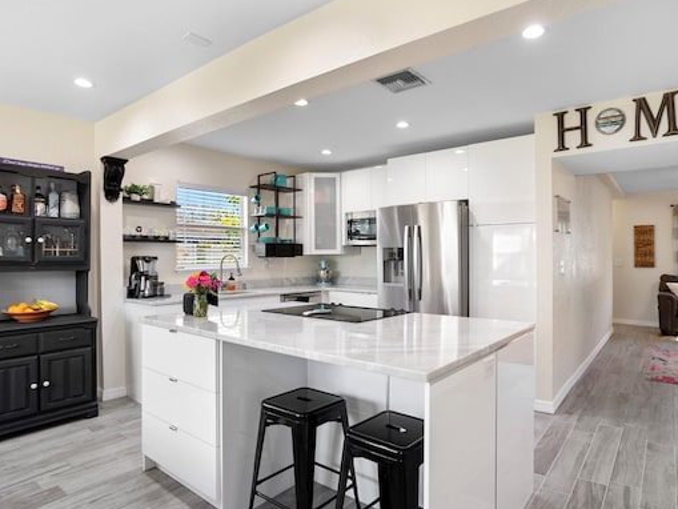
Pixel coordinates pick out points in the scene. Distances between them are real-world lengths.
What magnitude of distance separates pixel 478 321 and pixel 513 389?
0.44 meters

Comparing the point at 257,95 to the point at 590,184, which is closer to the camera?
the point at 257,95

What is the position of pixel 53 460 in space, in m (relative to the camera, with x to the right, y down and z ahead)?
(-1.85, 1.34, 2.90)

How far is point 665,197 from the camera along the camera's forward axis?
7.40m

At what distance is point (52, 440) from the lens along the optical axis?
3.22 m

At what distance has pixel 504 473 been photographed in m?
1.97

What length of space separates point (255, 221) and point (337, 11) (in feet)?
12.1

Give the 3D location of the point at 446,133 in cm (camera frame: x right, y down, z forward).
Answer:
(108, -120, 422)

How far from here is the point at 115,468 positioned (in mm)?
2767

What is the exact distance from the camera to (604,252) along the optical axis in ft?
20.6

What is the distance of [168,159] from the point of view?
4.68 meters

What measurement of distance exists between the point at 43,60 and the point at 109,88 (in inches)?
18.2

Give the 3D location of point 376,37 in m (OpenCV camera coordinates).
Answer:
(0.17, -0.98, 1.93)

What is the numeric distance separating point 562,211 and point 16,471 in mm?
4572

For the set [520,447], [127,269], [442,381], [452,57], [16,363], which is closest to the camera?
[442,381]

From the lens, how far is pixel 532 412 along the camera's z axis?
7.47 ft

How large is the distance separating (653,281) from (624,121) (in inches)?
228

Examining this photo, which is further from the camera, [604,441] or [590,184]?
[590,184]

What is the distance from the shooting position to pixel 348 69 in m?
2.10

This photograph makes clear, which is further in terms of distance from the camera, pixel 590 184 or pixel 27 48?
pixel 590 184

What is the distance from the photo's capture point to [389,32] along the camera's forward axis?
1.88 metres

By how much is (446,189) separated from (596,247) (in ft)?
9.11

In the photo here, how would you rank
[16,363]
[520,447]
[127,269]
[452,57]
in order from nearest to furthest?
1. [520,447]
2. [452,57]
3. [16,363]
4. [127,269]
